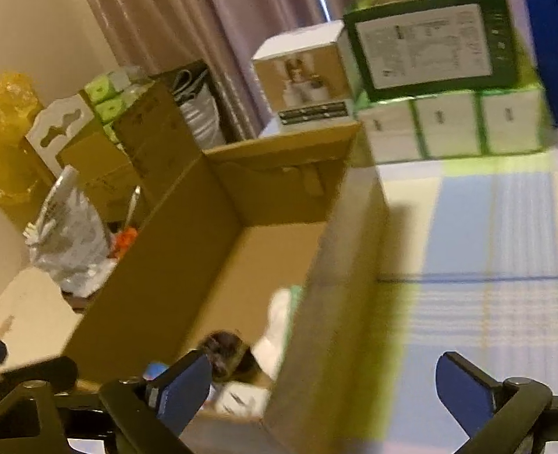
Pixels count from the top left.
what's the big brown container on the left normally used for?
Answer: it's a cardboard box, normally used for storing or shipping things.
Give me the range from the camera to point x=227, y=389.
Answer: ~38.1 centimetres
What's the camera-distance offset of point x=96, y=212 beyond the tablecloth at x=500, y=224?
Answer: ~79.7 centimetres
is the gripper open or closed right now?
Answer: it's open
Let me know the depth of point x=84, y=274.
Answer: ~115.4 centimetres
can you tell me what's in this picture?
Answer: an open cardboard box with a few items in it sits on a table with a checked cloth, with more boxes, bags and a curtain behind it and dark gripper fingers at the bottom edge.
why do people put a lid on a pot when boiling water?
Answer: the lid traps heat, so the water boils faster.
